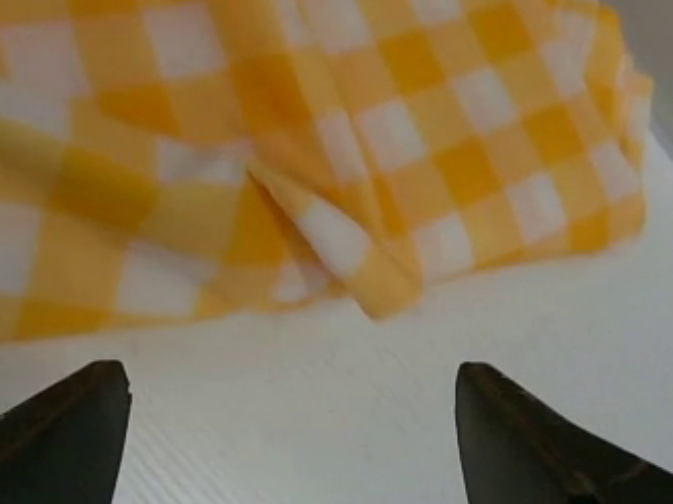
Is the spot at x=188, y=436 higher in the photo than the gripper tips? no
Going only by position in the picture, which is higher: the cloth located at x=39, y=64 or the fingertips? the cloth located at x=39, y=64
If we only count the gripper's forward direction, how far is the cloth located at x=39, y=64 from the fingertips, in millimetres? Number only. 154
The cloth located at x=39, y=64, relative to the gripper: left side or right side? left
